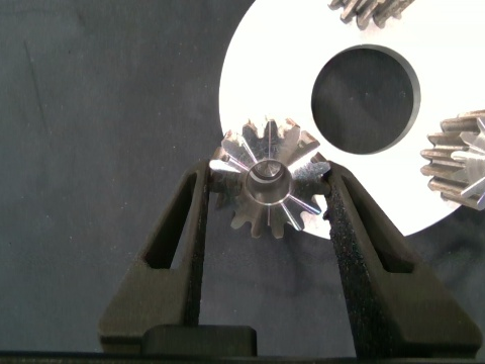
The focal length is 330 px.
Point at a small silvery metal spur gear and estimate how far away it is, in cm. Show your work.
Position in the image: (269, 171)
Opposite edges: (246, 124), (294, 228)
Apparent size = √((294 - 246)² + (228 - 124)²) = 115 px
Physical size ≈ 4.1 cm
Distance from the camera = focal length × physical size / apparent size = 330 × 4.1 / 115 = 11.8 cm
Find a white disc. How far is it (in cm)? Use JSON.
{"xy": [451, 43], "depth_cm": 14.7}
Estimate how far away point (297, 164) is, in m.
0.112
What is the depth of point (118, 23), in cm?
16.2
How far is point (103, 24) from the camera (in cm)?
16.3
